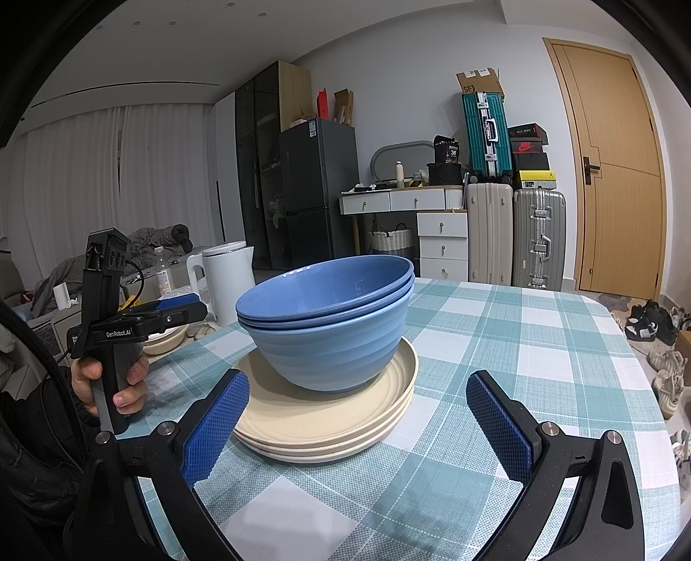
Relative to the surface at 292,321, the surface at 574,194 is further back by 1.37 metres.
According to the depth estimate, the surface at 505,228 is 1.57 metres from the camera.
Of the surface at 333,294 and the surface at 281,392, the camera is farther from the surface at 333,294.
